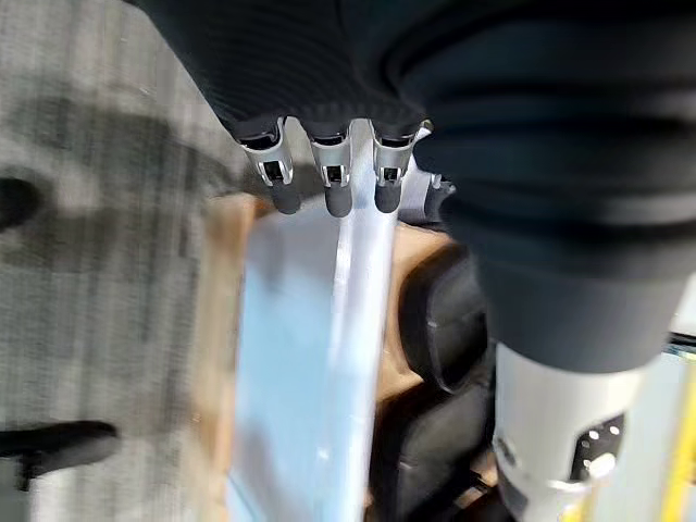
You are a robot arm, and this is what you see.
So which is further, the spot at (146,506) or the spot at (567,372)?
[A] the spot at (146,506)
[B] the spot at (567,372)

A

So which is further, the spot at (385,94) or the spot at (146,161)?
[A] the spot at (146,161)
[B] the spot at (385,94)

A

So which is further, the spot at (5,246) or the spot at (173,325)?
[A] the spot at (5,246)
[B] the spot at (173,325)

B

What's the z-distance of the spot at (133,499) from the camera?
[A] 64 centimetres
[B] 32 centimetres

A

